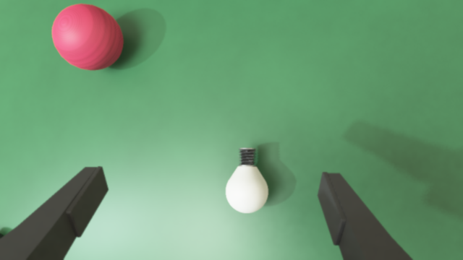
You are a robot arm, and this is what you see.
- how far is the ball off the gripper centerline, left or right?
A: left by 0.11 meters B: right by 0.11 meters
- A
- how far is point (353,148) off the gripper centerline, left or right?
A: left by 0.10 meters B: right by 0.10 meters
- B
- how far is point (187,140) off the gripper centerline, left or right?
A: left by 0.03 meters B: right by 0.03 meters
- A
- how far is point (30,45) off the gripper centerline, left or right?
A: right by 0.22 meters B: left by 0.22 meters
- B
